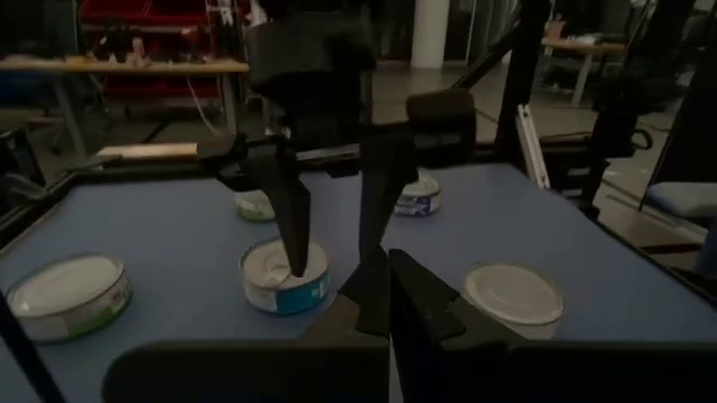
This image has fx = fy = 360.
<question>please estimate depth for the spot at pixel (x=173, y=77)
A) 130.8 inches B) 277.0 inches C) 1241.9 inches D) 586.5 inches</question>
<answer>A</answer>
<question>How far back from the lens is the spot at pixel (x=574, y=86)?
A) 45.9 inches B) 22.4 inches C) 192.7 inches D) 94.0 inches</question>
<answer>C</answer>
<question>In this picture, how far from the camera is the spot at pixel (x=322, y=327)?
A) 0.8 inches B) 0.5 inches C) 1.4 inches D) 2.4 inches</question>
<answer>D</answer>
<question>Order the spot at pixel (x=300, y=150) and the spot at pixel (x=446, y=247) by distance to the camera: which is closest?
A) the spot at pixel (x=446, y=247) B) the spot at pixel (x=300, y=150)</question>
<answer>B</answer>
<question>I want to know how far the spot at pixel (x=360, y=38) is from the camera.
A) 7.6 inches B) 4.6 inches</question>
<answer>A</answer>
<question>what is distance of the spot at pixel (x=173, y=52) to the camera
A) 113.8 inches B) 181.5 inches</question>
<answer>A</answer>
